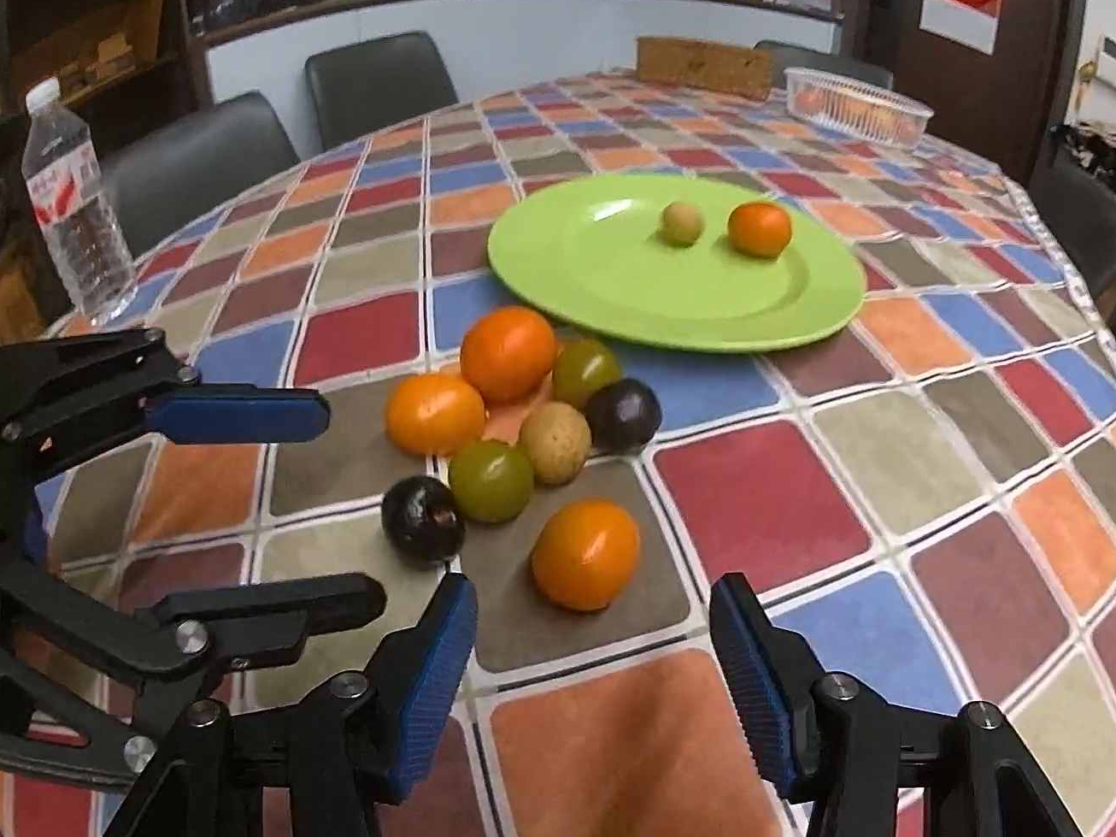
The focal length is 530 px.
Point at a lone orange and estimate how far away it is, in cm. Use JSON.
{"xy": [585, 553], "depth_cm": 14.2}
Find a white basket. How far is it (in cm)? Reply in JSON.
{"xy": [859, 100], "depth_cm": 59.6}
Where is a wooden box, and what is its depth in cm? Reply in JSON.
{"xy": [705, 66], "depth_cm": 76.5}
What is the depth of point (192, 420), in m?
0.12
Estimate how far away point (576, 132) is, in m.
0.53
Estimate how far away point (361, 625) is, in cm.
11.6
